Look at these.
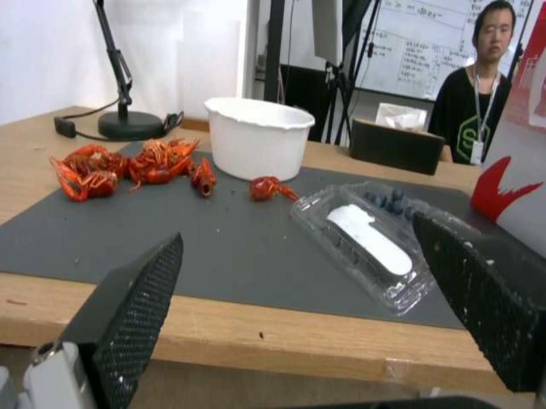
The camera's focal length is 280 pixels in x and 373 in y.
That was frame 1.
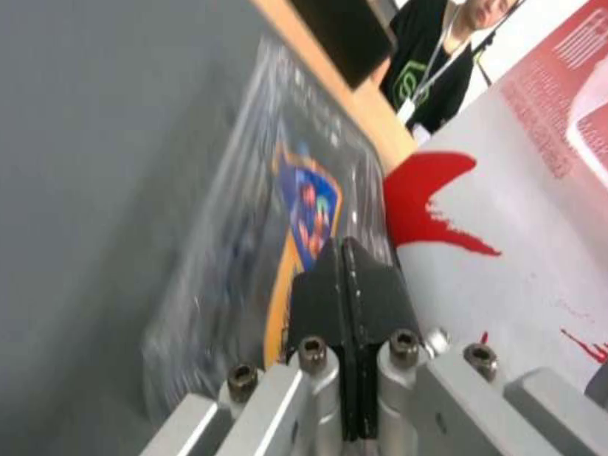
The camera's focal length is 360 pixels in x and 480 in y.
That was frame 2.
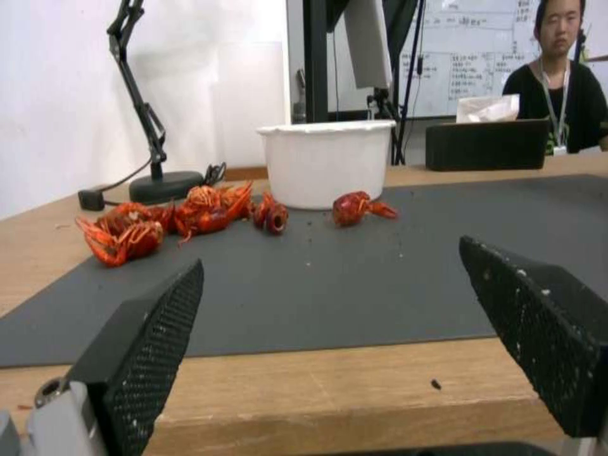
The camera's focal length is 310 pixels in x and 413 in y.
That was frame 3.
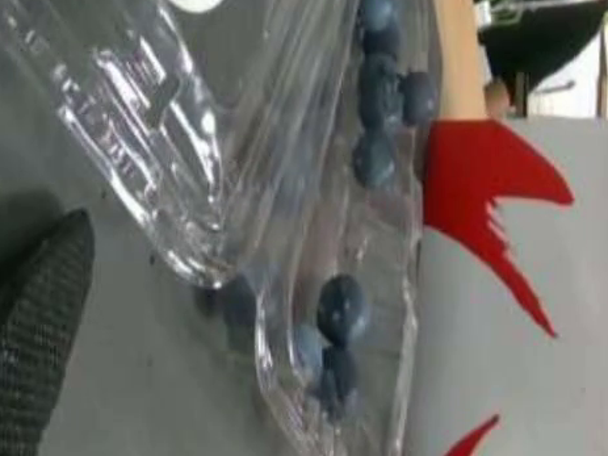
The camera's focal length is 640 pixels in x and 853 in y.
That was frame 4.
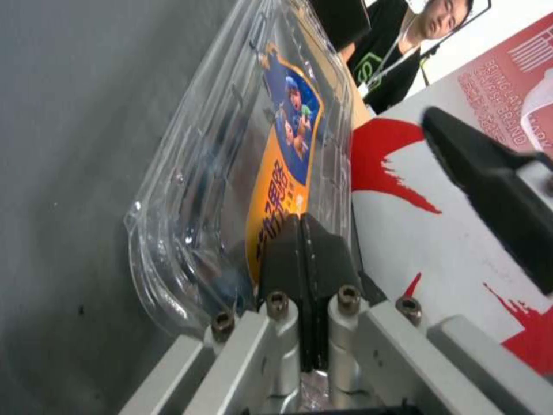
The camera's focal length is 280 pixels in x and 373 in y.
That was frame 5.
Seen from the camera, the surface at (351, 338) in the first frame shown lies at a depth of 0.26 m.
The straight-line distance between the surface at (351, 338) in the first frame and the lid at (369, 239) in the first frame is 0.13 m.
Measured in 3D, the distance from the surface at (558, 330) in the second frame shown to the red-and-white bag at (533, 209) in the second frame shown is 0.07 m.
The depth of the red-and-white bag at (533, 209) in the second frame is 0.26 m.
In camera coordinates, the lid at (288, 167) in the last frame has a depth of 0.16 m.
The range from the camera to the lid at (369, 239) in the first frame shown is 0.36 m.
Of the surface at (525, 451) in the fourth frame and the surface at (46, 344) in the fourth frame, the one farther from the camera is the surface at (525, 451) in the fourth frame.
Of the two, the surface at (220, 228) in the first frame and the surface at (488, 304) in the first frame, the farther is the surface at (220, 228) in the first frame.
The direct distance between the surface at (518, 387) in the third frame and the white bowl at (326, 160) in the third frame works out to 0.31 m.
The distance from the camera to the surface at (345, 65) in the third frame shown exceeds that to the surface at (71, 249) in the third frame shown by 2.04 m.
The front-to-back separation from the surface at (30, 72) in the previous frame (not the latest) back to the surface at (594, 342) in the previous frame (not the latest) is 0.24 m.
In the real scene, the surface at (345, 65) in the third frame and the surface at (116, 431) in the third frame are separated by 2.59 m, point to point.
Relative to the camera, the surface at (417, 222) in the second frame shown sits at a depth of 0.34 m.
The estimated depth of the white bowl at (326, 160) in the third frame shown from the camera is 0.43 m.
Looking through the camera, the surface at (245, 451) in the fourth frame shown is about 0.19 m away.
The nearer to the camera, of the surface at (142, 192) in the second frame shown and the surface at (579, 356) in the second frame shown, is the surface at (142, 192) in the second frame shown.
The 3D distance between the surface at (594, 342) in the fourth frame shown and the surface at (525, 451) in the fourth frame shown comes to 0.06 m.
